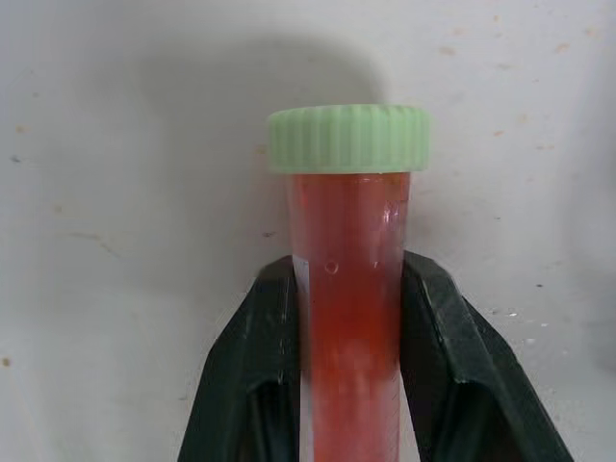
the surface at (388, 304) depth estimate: 0.079 metres
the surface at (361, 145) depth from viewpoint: 0.069 metres
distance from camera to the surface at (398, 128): 0.070 metres
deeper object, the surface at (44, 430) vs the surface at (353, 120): the surface at (44, 430)
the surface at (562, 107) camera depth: 0.090 metres
